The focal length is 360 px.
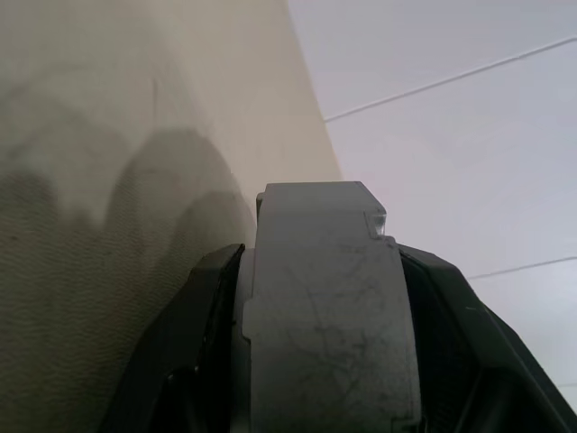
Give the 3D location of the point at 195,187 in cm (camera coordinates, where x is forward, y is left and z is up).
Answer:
(12.0, 3.2, 1.0)

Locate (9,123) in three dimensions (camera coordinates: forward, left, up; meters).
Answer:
(0.067, 0.054, 0.018)

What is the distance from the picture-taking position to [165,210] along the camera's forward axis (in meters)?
0.101

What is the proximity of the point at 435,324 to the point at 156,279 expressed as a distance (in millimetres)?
65

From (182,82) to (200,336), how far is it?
10.3cm

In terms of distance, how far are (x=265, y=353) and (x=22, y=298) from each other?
0.143ft

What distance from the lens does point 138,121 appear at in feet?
0.333

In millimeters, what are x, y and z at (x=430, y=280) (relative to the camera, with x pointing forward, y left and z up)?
(71, -28, -13)

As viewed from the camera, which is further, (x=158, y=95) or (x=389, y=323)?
(x=158, y=95)

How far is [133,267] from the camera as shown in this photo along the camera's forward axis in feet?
0.273

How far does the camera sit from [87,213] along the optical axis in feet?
0.253

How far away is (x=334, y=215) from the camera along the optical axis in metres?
0.084

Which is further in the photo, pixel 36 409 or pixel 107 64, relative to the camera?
pixel 107 64

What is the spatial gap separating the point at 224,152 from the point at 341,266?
3.73 inches

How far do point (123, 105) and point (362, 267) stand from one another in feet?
0.256

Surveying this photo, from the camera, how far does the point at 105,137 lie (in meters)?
0.088

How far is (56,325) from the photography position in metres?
0.065

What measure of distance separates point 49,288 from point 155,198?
3.9 centimetres

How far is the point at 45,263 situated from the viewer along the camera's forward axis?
0.066 m

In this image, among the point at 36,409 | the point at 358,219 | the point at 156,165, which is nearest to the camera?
the point at 36,409

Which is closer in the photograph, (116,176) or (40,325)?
(40,325)

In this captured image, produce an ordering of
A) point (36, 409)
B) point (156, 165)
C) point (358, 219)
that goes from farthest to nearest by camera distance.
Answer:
point (156, 165) > point (358, 219) > point (36, 409)

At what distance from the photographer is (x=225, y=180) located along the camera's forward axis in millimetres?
145
